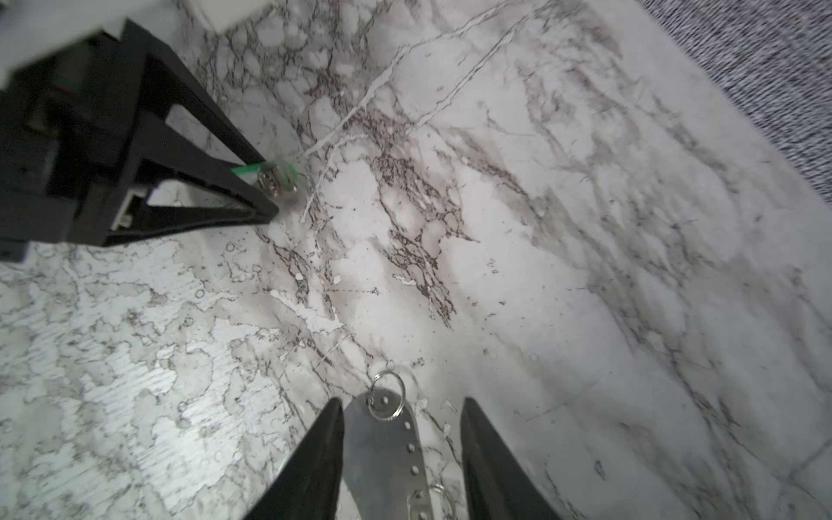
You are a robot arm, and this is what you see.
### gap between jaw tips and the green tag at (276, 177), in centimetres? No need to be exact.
~16 centimetres

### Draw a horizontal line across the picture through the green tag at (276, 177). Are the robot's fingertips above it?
no

